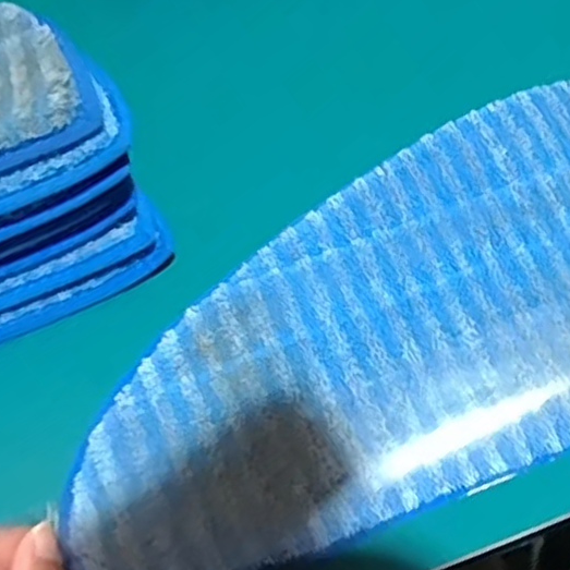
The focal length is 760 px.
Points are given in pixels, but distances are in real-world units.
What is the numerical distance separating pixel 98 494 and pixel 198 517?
0.133 feet

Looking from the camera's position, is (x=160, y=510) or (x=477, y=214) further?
(x=477, y=214)

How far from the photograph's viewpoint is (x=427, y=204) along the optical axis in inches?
13.23

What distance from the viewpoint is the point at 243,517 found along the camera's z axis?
29.4 centimetres

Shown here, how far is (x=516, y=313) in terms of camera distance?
31.1cm

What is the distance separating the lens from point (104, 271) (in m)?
0.386

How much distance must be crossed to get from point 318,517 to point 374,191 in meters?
0.144

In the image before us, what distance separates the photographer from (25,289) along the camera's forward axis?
0.380 metres

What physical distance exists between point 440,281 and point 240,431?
0.103 meters

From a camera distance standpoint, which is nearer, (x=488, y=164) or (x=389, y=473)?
(x=389, y=473)

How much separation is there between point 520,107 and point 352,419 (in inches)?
6.68

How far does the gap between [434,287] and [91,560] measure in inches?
6.70

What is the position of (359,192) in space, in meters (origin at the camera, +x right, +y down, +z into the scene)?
(0.034, -0.042, 0.347)

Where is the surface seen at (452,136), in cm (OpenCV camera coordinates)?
(7.9, -7.0, 35.0)

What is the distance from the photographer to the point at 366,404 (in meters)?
0.304

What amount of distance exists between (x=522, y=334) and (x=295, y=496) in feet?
0.370

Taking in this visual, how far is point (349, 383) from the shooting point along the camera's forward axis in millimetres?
309

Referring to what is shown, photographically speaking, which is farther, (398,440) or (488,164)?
(488,164)

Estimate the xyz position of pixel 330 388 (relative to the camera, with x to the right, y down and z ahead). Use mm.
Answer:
(19, 42, 309)

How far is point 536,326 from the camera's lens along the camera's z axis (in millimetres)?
308

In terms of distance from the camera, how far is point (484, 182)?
337 mm
